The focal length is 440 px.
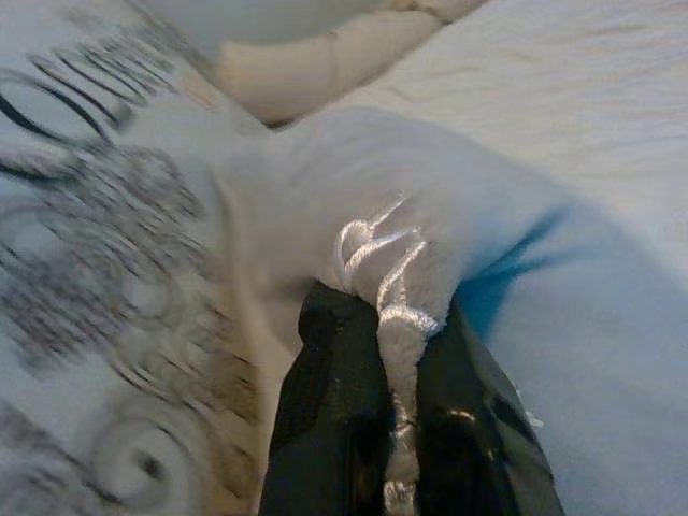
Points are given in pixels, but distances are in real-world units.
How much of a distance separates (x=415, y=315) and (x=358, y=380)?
0.044ft

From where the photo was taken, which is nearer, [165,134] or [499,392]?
[499,392]

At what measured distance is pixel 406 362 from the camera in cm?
6.5

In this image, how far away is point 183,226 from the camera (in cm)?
23.0

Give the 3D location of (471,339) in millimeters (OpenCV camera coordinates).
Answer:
(19, 12, 68)

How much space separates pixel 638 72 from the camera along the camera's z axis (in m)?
0.572

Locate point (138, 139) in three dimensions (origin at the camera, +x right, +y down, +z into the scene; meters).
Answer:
(-0.129, -0.073, 0.267)

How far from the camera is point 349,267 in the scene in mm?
79

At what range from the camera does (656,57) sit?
578 mm

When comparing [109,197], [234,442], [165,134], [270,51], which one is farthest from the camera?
[270,51]

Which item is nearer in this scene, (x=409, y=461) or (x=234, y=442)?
(x=409, y=461)

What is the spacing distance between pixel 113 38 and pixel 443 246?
0.432 m

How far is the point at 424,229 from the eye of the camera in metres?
0.078

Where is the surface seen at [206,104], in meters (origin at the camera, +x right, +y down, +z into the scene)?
(-0.141, -0.151, 0.431)

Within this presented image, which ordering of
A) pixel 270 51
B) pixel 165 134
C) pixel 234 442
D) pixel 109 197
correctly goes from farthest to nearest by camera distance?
pixel 270 51
pixel 165 134
pixel 109 197
pixel 234 442

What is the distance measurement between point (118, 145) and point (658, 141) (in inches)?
19.76

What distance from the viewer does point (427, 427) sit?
59 mm

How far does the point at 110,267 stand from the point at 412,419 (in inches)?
6.11

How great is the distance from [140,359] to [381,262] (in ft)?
0.401

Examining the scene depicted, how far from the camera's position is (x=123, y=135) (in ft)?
0.840

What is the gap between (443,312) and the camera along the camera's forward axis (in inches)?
2.73

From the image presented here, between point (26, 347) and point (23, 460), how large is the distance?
33 mm

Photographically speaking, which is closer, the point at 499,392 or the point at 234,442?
the point at 499,392
